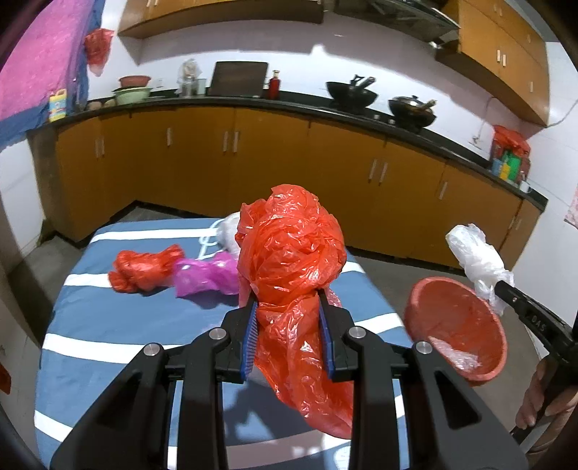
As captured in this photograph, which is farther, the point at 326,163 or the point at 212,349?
the point at 326,163

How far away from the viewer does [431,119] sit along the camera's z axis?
3.235 ft

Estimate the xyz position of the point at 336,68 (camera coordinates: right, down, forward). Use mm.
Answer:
(337, -1163, 1216)

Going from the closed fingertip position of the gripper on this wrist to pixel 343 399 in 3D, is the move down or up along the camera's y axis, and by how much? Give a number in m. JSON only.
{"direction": "down", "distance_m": 0.040}

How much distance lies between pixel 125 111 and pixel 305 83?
1229 mm

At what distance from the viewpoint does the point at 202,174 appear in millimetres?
1173

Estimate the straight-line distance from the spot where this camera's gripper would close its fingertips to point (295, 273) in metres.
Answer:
0.03

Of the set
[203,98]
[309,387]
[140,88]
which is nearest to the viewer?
[309,387]

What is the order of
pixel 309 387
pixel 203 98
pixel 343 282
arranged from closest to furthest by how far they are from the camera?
1. pixel 309 387
2. pixel 343 282
3. pixel 203 98

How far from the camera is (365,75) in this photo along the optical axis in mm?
1203

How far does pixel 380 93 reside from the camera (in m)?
1.25

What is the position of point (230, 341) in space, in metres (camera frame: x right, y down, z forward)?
(-0.021, 0.039, 0.073)

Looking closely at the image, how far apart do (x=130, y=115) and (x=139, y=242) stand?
4.096 ft

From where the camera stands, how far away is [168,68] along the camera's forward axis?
129.7 cm

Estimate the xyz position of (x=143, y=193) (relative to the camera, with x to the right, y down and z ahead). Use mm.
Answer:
(-1001, -283, 1290)

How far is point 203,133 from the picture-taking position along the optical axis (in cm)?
104.8

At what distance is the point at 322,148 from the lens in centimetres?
102.1

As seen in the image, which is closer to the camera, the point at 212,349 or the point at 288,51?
the point at 212,349

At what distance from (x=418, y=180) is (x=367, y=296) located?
0.94 meters

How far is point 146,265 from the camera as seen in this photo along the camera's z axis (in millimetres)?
264

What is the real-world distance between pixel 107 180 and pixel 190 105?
690mm

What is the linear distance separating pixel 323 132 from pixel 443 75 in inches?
49.41

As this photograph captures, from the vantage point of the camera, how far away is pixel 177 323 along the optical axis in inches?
9.94

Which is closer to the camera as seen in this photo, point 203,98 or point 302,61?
point 203,98

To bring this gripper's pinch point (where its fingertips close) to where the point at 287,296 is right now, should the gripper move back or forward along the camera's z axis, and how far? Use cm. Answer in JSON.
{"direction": "back", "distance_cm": 3.1}

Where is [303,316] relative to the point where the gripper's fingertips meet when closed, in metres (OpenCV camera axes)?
(0.007, 0.002, -0.036)

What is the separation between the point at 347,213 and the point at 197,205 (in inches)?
34.83
